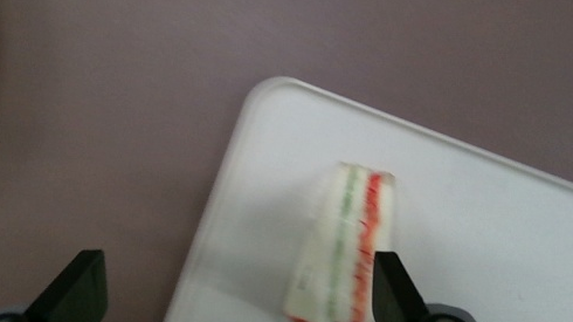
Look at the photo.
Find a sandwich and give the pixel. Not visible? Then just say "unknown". x=345, y=258
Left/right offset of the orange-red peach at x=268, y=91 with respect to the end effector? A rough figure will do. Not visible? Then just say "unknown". unknown
